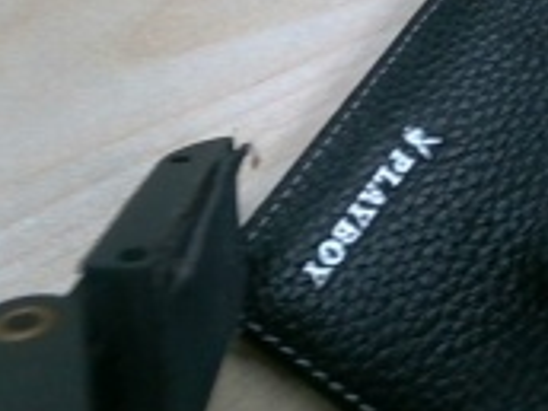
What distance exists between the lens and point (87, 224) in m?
0.118

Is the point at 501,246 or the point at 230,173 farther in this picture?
the point at 501,246

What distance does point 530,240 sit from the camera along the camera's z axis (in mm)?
116

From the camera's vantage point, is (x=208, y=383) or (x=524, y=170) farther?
(x=524, y=170)

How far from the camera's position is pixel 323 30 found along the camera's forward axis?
13.5cm

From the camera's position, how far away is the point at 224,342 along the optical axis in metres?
0.084

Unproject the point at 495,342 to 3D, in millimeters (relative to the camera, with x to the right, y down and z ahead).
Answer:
(36, 22, 111)

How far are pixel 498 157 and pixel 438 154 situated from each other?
11 millimetres

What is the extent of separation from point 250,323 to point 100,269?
0.145 feet

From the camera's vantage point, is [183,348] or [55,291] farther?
[55,291]

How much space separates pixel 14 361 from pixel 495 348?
7.5cm

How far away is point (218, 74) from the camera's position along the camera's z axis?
0.129 metres

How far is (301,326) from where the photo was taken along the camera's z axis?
0.109m

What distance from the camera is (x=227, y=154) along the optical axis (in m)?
0.096

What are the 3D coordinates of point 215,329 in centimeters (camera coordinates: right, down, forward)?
(-0.6, 1.4, 8.1)

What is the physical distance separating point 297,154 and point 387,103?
0.063 ft

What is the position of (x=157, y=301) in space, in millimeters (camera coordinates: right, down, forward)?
(-11, 9, 68)

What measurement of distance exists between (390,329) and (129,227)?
51mm

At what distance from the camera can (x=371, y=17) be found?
0.452 feet

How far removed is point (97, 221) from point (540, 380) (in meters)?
0.077

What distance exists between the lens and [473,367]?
110mm
